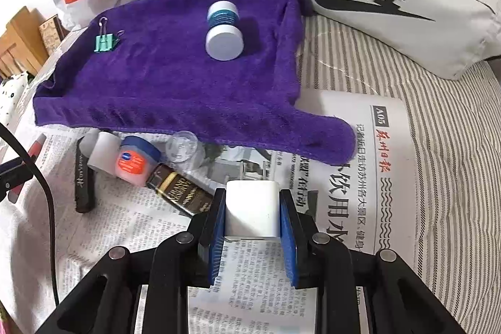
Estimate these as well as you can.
To set a cup down right next to the Vaseline jar, which side of the image should it go on, left or right? Format: JSON
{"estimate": "left"}
For an observer opposite the camera and looking at it, does the Vaseline jar appear to the right of the white plug adapter? Format: JSON
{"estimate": "yes"}
Would the white plug adapter need a longer hook than the Vaseline jar to pull it in to the camera? Format: JSON
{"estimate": "no"}
Is the sign of range_to(the white plug adapter) minus range_to(the dark brown tube) positive or negative? Format: JSON
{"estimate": "negative"}
